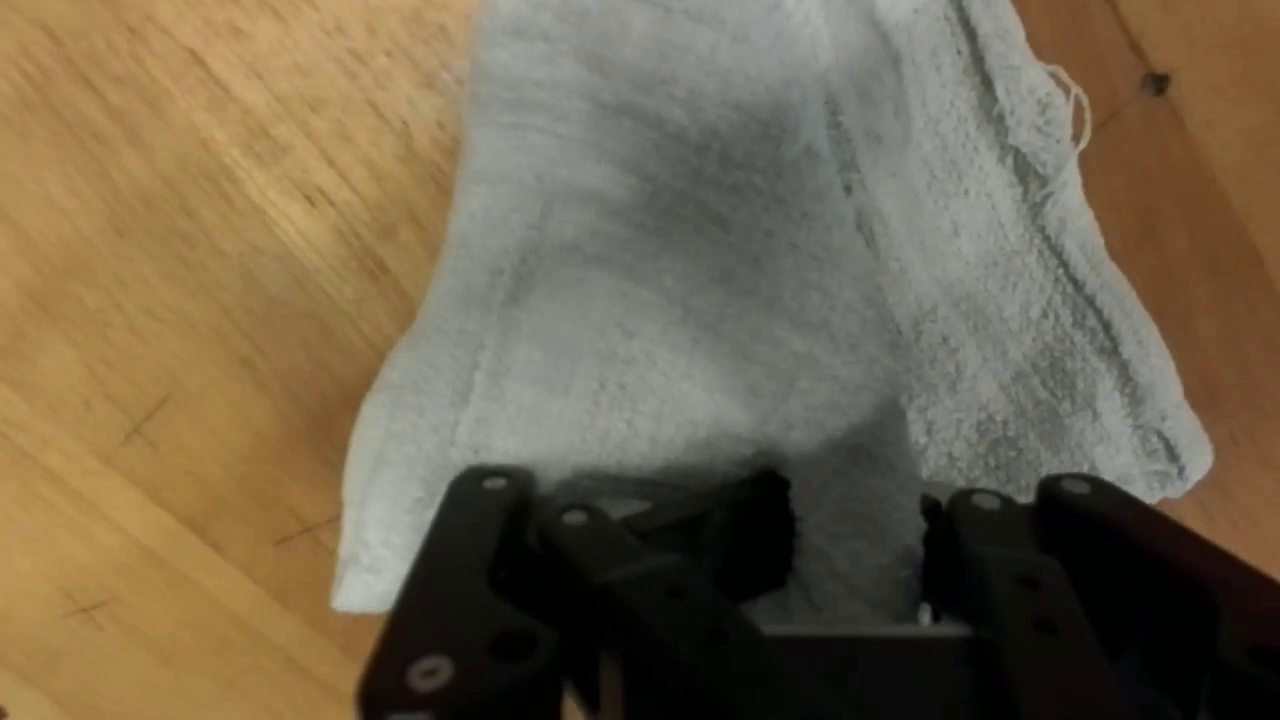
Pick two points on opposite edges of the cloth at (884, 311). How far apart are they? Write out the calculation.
True span: about 15.4 cm
Edges: (422, 311), (1143, 311)
Span in the image = 1143 - 422 = 721 px
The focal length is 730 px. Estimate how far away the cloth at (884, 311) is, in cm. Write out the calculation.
Distance from the camera = focal length * true span / span in the image = 730 * 15.4 / 721 = 15.6 cm
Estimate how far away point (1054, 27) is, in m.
0.150
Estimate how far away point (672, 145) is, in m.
0.141
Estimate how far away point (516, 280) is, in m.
0.147
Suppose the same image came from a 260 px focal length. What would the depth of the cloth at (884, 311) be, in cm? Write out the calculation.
Distance from the camera = focal length * true span / span in the image = 260 * 15.4 / 721 = 5.6 cm
